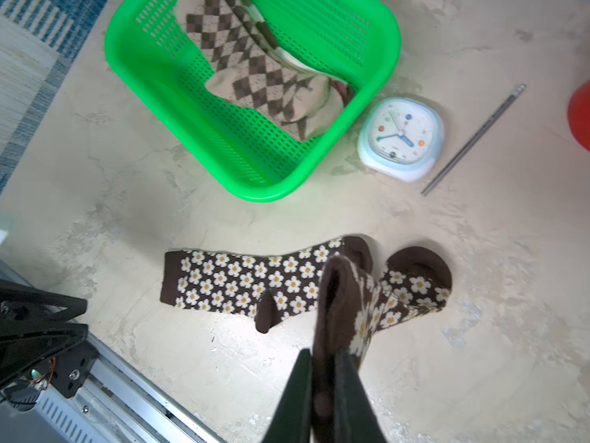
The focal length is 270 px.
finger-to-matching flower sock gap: 0.25 m
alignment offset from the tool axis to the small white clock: right by 0.10 m, then up by 0.02 m
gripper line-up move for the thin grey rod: right by 0.20 m, then up by 0.01 m
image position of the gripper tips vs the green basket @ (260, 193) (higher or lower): lower
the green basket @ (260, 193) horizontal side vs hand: left
